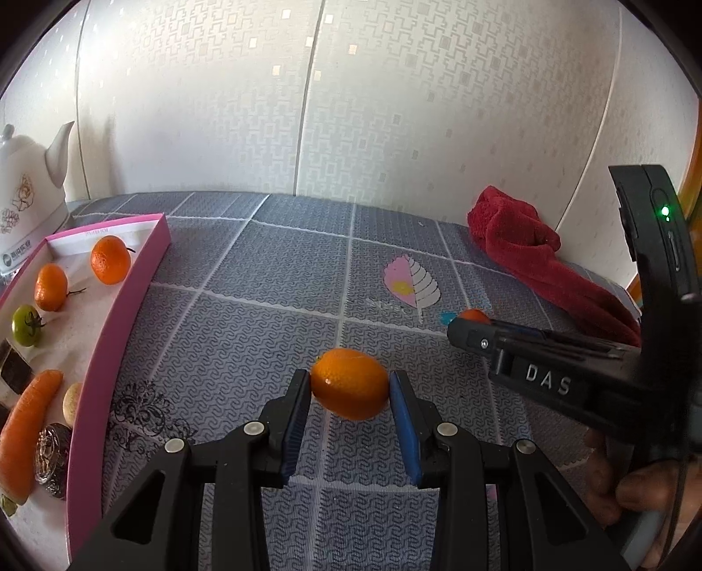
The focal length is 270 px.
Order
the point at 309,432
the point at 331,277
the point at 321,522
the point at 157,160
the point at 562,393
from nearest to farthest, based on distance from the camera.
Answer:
1. the point at 562,393
2. the point at 321,522
3. the point at 309,432
4. the point at 331,277
5. the point at 157,160

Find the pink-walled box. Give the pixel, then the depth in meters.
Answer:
(127, 303), 0.133 meters

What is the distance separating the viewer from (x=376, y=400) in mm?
114

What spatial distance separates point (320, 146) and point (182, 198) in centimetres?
18.2

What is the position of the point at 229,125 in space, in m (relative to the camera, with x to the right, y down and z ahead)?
(-0.141, -0.213, 0.243)

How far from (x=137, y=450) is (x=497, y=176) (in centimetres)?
42.7

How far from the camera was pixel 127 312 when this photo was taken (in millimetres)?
134

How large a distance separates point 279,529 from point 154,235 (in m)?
0.218

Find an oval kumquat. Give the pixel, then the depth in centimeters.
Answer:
[350, 383], 11.2 centimeters

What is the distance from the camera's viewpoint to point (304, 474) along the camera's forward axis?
0.108 meters

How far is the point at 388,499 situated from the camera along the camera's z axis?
0.342ft

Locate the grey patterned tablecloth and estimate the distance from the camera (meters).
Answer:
(272, 308), 0.177 meters

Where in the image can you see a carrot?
(26, 433)

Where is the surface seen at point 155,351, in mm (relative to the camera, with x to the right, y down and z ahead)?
(-119, 28, 134)

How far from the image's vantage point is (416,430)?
0.078m

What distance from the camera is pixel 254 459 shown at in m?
0.066

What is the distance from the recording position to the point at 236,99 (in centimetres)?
22.1

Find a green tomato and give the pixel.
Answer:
(27, 330)

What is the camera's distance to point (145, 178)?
273 millimetres

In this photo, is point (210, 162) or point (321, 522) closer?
point (321, 522)

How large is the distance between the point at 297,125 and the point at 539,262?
0.298 meters

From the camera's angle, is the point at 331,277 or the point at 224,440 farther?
the point at 331,277
